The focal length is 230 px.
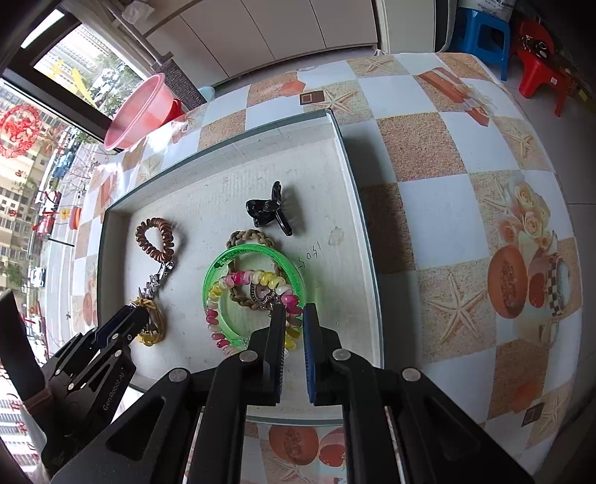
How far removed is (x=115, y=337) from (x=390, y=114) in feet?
0.973

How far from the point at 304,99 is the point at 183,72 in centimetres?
111.5

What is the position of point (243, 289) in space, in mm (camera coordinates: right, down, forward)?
(-36, 26, 166)

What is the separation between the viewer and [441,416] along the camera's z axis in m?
0.046

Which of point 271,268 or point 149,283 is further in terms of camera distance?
point 149,283

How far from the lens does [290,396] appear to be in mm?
143

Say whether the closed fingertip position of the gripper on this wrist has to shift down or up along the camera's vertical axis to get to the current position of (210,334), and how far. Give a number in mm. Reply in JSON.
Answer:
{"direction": "down", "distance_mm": 29}

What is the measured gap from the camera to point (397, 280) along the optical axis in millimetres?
140

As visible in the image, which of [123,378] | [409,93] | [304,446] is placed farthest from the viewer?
[409,93]

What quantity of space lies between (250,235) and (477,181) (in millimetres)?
184

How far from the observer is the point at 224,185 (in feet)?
0.644

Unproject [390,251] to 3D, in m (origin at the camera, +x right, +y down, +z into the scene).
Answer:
(0.067, -0.002, 0.145)

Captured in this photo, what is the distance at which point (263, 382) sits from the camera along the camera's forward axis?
6.9cm

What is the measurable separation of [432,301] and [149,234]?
0.898 feet

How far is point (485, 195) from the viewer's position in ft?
0.404

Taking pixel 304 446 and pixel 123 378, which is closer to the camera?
pixel 123 378

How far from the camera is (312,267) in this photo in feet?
0.513

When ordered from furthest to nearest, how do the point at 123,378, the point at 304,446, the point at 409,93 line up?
1. the point at 409,93
2. the point at 304,446
3. the point at 123,378

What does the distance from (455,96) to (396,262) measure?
0.184m

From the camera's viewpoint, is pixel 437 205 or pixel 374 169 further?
pixel 374 169

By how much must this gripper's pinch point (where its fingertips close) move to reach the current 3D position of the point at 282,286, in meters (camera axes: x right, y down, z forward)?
(-0.007, -0.018, 0.002)

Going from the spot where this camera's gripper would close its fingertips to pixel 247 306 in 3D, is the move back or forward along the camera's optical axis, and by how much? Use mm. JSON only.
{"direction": "forward", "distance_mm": 35}

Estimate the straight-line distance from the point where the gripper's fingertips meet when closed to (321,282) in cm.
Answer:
3.5

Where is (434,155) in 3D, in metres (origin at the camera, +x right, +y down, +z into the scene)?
(0.112, -0.078, 0.143)

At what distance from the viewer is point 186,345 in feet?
0.581

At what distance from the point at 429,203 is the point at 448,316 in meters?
0.080

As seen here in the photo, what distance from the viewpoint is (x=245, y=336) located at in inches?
6.22
